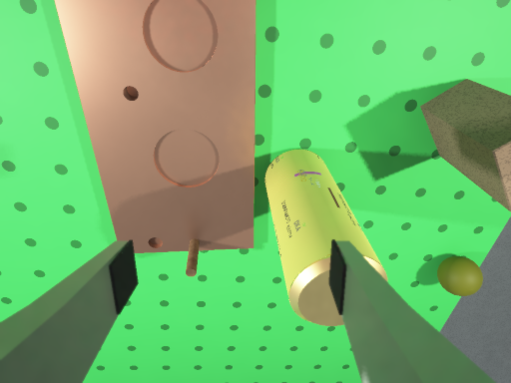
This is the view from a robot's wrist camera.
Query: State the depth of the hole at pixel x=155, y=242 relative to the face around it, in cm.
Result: Approx. 0.5 centimetres
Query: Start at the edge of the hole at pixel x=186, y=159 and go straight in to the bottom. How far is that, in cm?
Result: Approx. 0.3 centimetres
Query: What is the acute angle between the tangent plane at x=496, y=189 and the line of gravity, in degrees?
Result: Approx. 0 deg
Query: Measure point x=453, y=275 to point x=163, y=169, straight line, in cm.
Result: Approx. 29.1 centimetres
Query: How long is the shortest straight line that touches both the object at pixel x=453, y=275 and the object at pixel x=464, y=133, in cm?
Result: Approx. 11.5 centimetres
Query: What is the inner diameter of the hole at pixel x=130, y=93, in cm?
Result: Approx. 1.0 centimetres
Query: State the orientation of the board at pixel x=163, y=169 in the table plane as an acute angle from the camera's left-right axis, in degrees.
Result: Approx. 89 deg
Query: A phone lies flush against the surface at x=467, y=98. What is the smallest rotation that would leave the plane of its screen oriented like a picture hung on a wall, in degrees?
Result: Approx. 0 deg
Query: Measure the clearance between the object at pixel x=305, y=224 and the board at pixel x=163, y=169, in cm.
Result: Approx. 0.9 centimetres
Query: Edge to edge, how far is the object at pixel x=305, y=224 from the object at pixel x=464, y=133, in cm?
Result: Approx. 8.5 centimetres
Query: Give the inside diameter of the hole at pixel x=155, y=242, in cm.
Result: Approx. 1.2 centimetres
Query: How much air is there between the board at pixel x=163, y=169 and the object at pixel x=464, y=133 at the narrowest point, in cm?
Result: Approx. 13.1 centimetres
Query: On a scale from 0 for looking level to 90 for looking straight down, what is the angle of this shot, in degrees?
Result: Approx. 58 deg
